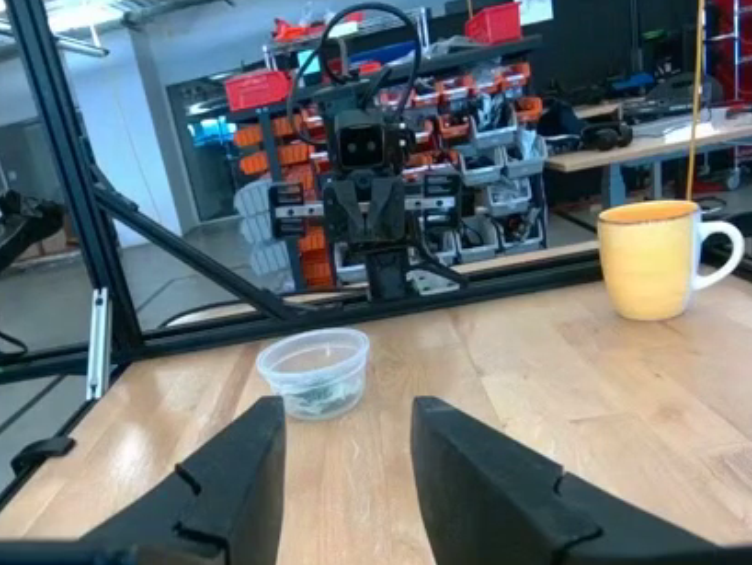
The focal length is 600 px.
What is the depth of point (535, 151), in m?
2.077
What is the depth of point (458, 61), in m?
2.034
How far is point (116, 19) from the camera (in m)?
5.067
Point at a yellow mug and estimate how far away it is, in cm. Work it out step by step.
Location: (655, 260)
Opposite edges: (671, 201), (671, 317)
Size in pixels = 317 − 201 = 116 px
Actual size ≈ 11.0 cm
Depth = focal length × actual size ÷ size in pixels = 600 × 11.0 ÷ 116 = 56.9 cm
